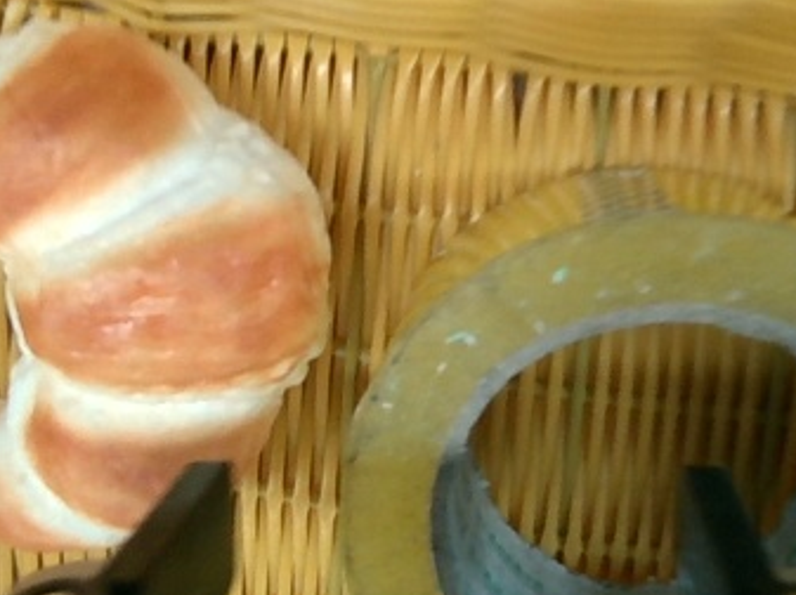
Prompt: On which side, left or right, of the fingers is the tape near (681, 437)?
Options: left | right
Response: right

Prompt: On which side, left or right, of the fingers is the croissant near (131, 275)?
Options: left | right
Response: left

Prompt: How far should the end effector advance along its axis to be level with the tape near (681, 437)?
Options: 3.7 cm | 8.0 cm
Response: 3.7 cm

